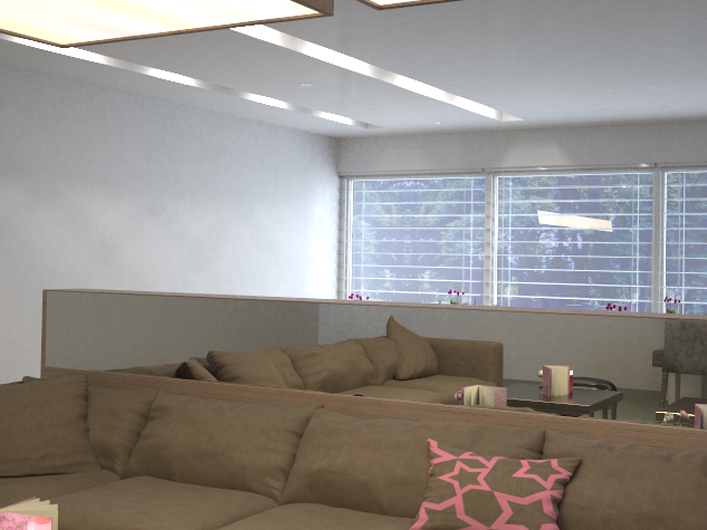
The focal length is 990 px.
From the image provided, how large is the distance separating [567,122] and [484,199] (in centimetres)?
136

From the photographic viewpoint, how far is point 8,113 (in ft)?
23.6

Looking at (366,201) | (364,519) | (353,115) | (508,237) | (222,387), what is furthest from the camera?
(366,201)

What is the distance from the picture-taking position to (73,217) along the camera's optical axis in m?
7.75

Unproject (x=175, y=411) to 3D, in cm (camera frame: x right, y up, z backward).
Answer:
(-62, -51, -348)

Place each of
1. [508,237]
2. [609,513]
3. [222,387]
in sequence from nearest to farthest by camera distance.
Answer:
[609,513]
[222,387]
[508,237]

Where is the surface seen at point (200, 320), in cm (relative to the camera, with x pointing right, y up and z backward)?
(-58, -21, -379)

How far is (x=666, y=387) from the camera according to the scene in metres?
2.90

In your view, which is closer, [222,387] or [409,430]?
[409,430]

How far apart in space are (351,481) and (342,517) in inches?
4.3

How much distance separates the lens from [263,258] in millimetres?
9904

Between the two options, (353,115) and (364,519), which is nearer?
(364,519)

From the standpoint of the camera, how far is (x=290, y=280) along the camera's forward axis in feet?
33.9

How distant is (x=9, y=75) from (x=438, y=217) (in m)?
4.91

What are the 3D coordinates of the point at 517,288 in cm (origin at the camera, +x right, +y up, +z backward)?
(169, -24, -1015)

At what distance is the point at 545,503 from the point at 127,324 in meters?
1.98

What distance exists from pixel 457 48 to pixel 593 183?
157 inches

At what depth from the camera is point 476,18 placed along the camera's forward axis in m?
5.39

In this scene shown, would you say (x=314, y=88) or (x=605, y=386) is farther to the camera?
(x=314, y=88)

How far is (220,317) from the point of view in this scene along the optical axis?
3745 mm

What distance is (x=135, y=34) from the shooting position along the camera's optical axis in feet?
10.9

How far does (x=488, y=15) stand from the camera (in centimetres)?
531

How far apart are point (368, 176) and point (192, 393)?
7355 mm
